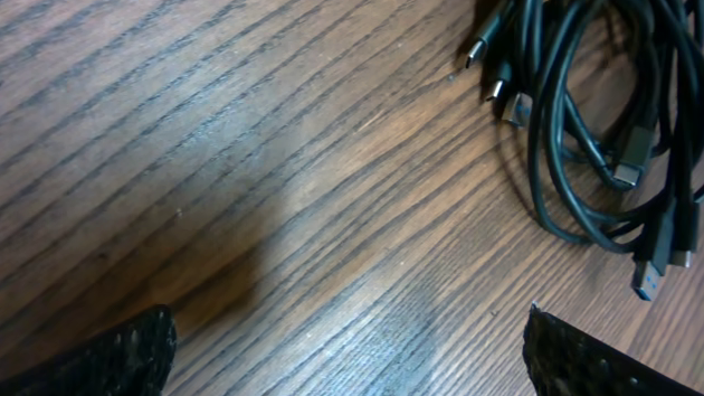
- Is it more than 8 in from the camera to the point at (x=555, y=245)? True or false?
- False.
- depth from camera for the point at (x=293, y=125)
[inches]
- Roughly 4.6 in.
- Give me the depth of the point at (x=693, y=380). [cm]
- Roughly 20.8 cm.
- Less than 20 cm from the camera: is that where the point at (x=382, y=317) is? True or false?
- True.
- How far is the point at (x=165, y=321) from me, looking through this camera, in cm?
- Roughly 9.1 cm.
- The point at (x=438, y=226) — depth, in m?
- Roughly 0.139 m.
